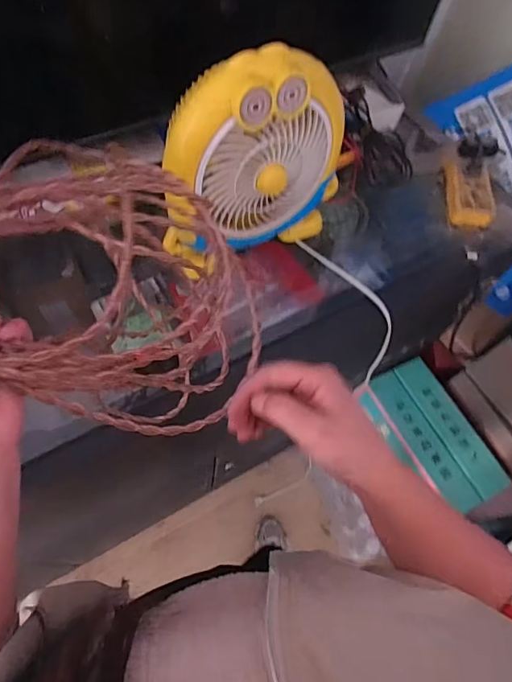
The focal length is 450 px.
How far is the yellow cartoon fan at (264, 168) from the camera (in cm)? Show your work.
Opposite edges: (253, 48), (253, 247)
Actual size ≈ 25.2 cm
Size in pixels = 247 - 48 = 199 px
Depth = focal length · actual size / size in pixels = 450 · 25.2 / 199 = 57.0 cm
